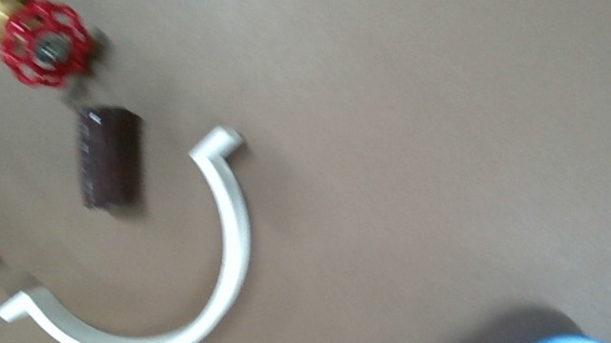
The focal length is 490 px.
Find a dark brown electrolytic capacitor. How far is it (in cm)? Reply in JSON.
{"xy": [110, 157], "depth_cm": 29.2}
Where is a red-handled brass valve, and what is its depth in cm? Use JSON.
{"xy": [35, 38], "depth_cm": 26.5}
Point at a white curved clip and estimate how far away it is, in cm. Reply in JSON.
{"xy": [210, 316], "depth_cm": 29.8}
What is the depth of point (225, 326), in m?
0.32
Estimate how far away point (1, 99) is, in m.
0.32
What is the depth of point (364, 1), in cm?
27.9
